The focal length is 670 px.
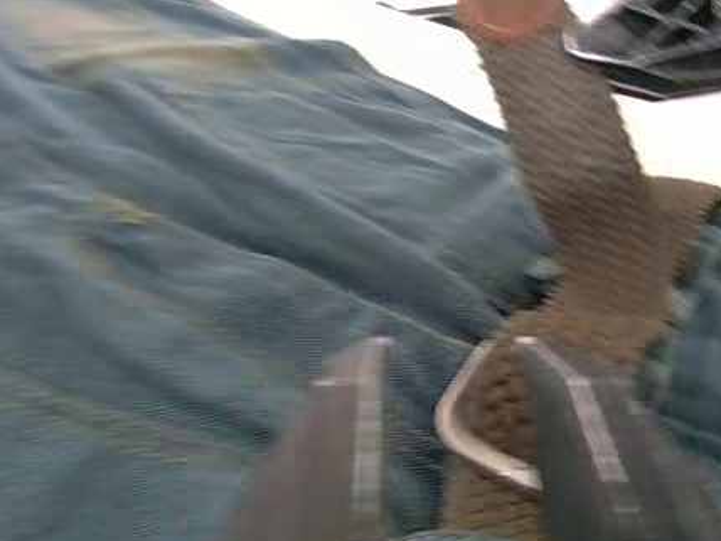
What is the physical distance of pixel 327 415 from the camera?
0.08 meters

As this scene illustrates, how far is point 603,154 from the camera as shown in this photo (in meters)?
0.19

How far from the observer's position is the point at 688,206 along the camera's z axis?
25.5cm

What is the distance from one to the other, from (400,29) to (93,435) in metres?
0.54

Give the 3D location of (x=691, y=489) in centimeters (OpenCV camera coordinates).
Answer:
(3.5, 2.3, 6.5)

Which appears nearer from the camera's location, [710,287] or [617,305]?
[617,305]

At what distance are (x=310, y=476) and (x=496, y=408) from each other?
8.7cm

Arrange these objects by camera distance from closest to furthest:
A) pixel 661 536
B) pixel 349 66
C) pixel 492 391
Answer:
pixel 661 536 → pixel 492 391 → pixel 349 66

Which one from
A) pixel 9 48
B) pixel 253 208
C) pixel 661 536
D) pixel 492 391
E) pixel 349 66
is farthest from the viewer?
pixel 349 66

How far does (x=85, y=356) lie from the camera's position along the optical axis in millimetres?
165

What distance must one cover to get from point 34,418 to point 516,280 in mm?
153

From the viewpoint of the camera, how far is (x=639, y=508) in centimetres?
6.2

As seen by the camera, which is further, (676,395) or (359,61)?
(359,61)

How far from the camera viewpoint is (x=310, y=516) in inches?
2.50

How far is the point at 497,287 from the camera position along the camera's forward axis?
22.3 cm

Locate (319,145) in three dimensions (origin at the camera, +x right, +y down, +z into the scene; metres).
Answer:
(-0.020, -0.058, 0.316)

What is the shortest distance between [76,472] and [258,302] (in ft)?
0.23

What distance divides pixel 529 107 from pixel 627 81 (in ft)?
0.10

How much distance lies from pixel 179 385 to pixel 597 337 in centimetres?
11.0

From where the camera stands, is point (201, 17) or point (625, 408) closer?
point (625, 408)

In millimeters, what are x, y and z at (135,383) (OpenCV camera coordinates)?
(-55, 27, 161)

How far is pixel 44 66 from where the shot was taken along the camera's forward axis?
1.017ft

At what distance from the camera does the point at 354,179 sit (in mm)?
294
